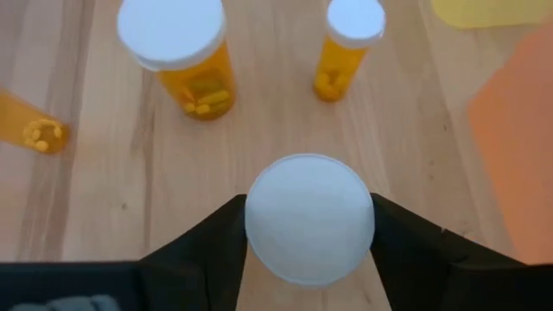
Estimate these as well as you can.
Let me know the depth of the amber medicine bottle at (x=308, y=215). Measure in cm. Number only.
=> 9.5
Let me know the depth of point (x=173, y=271). Measure in cm. Number only.
=> 4.7
Let me know the depth of point (x=60, y=67). Measure in cm. Number only.
=> 18.5
Let me know the depth of point (x=16, y=75). Measure in cm. Number only.
=> 18.3
